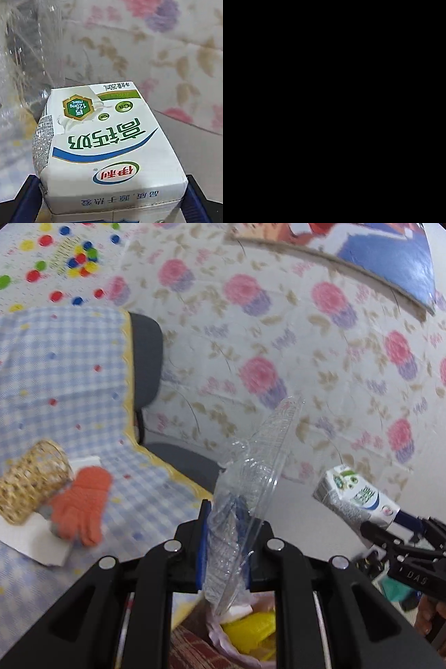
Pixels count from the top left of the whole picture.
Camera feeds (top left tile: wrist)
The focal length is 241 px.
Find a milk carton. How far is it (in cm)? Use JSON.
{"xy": [107, 148], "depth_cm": 12.6}
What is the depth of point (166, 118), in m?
0.59
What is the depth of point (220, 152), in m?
0.53
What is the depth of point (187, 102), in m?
0.53
